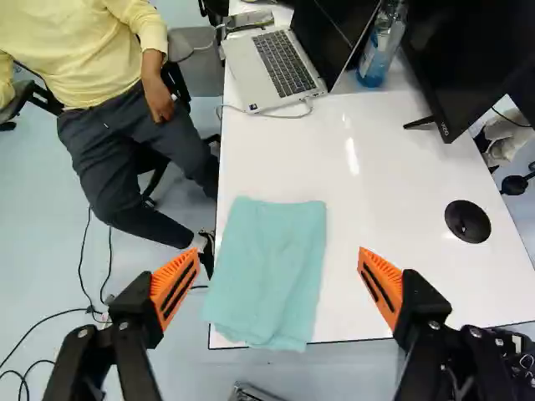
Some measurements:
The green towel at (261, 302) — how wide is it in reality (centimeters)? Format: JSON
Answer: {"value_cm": 18.7}
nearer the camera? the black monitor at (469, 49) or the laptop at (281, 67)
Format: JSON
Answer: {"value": "black monitor"}
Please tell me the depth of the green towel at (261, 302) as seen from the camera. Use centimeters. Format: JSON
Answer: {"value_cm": 32.3}
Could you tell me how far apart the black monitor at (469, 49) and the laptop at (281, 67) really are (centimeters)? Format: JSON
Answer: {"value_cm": 41.1}
